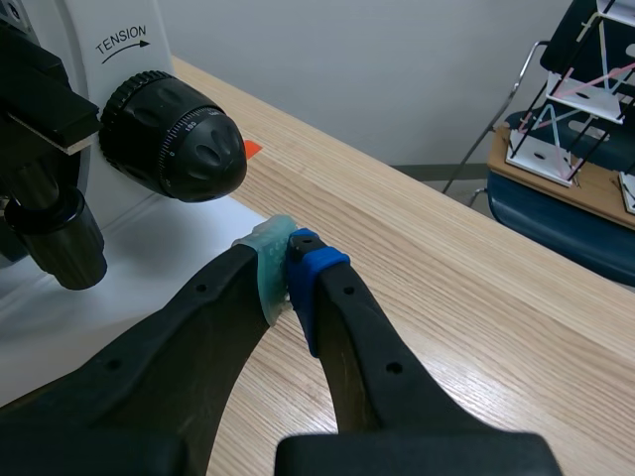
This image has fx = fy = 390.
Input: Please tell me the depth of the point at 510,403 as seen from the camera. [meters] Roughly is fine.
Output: 0.27
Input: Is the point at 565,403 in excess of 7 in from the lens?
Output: Yep
